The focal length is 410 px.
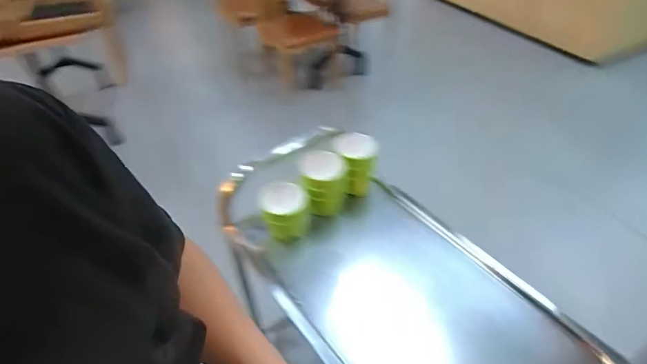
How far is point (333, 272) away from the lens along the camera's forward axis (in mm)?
1003

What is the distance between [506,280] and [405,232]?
0.844 ft

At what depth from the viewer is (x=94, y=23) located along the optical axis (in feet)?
7.689

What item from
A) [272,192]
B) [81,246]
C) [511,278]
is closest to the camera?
[81,246]

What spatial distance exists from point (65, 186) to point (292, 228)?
0.775 metres

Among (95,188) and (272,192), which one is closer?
(95,188)

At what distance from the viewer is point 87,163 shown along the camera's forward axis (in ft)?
0.854

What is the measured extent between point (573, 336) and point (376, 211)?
0.511 metres

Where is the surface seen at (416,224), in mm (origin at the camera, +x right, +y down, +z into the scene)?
(240, 109, 1053)

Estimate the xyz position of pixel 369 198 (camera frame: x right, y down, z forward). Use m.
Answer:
(0.126, 0.047, 1.131)

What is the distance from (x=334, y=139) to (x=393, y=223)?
0.286 metres

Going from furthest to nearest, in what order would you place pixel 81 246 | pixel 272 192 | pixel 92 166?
pixel 272 192 → pixel 92 166 → pixel 81 246

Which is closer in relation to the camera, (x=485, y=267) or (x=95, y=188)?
(x=95, y=188)

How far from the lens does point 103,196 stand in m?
0.275

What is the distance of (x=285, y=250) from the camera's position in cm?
106.5

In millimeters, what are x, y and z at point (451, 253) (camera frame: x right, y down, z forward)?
(307, 171, 985)

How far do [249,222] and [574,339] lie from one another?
769 mm

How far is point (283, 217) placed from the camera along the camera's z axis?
0.974 metres

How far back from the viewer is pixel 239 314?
45.1 cm

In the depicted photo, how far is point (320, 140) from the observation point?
3.623 ft

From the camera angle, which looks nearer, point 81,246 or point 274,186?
point 81,246

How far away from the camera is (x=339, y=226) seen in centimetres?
110.5

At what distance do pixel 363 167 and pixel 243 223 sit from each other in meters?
0.344
